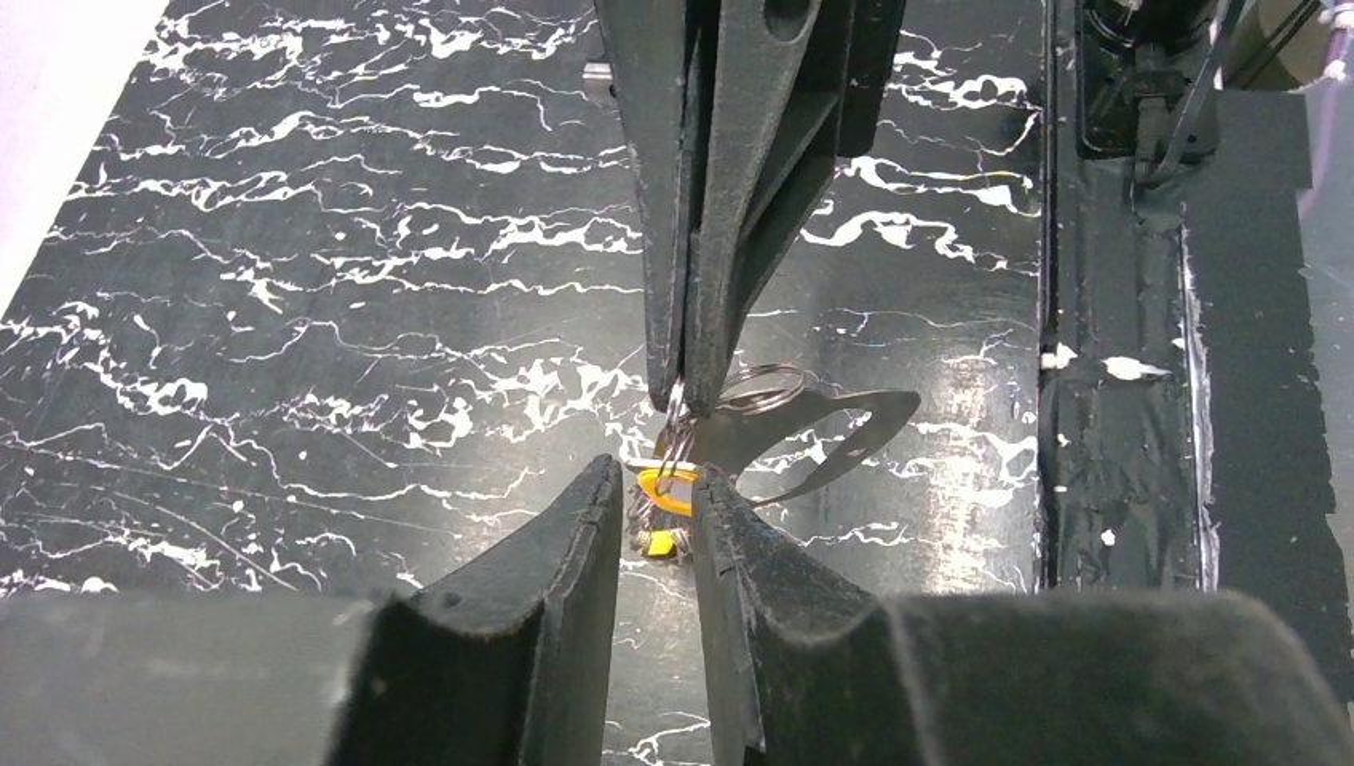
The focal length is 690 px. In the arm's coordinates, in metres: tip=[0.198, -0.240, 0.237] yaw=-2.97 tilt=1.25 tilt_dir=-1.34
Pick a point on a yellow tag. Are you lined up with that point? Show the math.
Yellow tag: at (660, 543)
Where the gripper would land, going straight down: (728, 579)
Offset right in the image ≈ -0.033 m
Offset up in the image ≈ 0.018 m
Image right, in the arm's axes = (cos(yaw), sin(yaw)) = (cos(-2.97), sin(-2.97)) = (-0.985, -0.171)
Image up, in the arm's axes = (-sin(yaw), cos(yaw)) = (0.171, -0.985)
Move = offset right · image right + offset up · image up = -0.033 · (-0.985, -0.171) + 0.018 · (0.171, -0.985) = (0.036, -0.012) m
New position = tip + move = (0.198, -0.240) + (0.036, -0.012) = (0.234, -0.252) m
Distance to move = √(0.036² + (-0.012)²) = 0.038 m
Lined up (within 0.02 m)? 0.038 ≥ 0.02, so no
